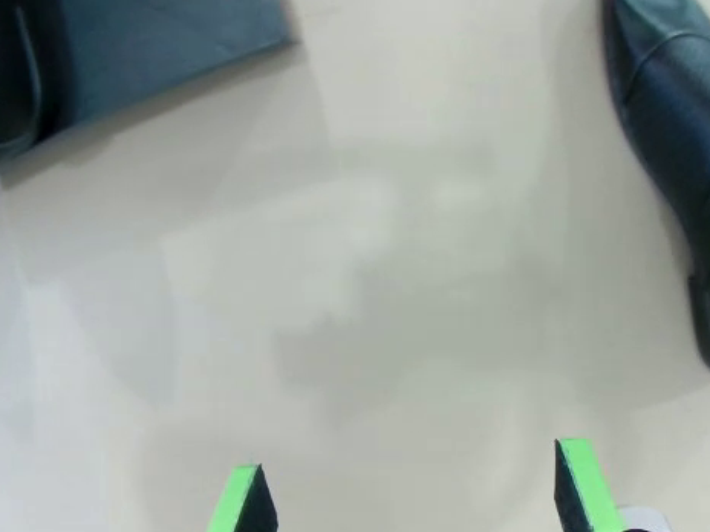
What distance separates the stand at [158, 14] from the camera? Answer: 24.2 centimeters
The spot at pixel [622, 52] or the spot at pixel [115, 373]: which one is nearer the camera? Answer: the spot at pixel [622, 52]
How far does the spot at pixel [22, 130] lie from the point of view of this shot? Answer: 22.4 centimeters
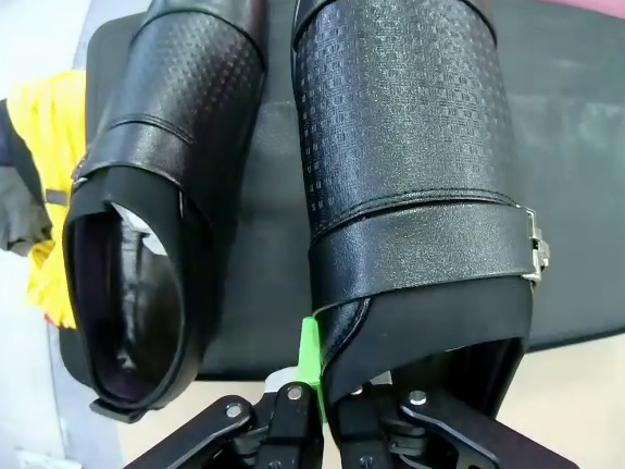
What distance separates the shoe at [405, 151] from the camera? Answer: 10.1 centimeters
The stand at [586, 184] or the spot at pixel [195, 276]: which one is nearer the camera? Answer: the spot at pixel [195, 276]
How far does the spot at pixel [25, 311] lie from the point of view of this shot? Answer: 126.5 centimeters
